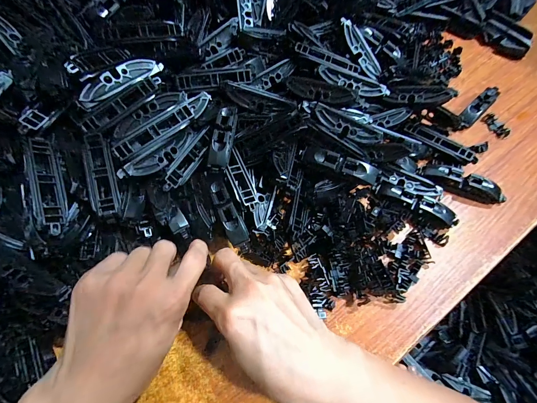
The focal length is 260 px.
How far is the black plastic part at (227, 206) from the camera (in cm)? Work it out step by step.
Opposite edges: (210, 173), (240, 246)
Actual size: about 7.1 cm
Size in the image = sqrt((240 - 210)^2 + (246 - 173)^2) = 79 px
Distance = focal length * actual size / size in the image = 260 * 7.1 / 79 = 23.4 cm
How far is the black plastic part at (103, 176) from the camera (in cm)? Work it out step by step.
Opposite edges: (93, 135), (108, 216)
Actual size: about 6.7 cm
Size in the image = sqrt((108 - 93)^2 + (216 - 135)^2) = 82 px
Distance = focal length * actual size / size in the image = 260 * 6.7 / 82 = 21.2 cm
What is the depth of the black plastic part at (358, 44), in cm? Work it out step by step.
Opposite edges: (342, 17), (378, 78)
Actual size: about 7.8 cm
Size in the image = sqrt((378 - 342)^2 + (78 - 17)^2) = 71 px
Distance = focal length * actual size / size in the image = 260 * 7.8 / 71 = 28.6 cm
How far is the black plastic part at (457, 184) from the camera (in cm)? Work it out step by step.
Opposite edges: (420, 169), (505, 199)
Actual size: about 9.2 cm
Size in the image = sqrt((505 - 420)^2 + (199 - 169)^2) = 90 px
Distance = focal length * actual size / size in the image = 260 * 9.2 / 90 = 26.6 cm
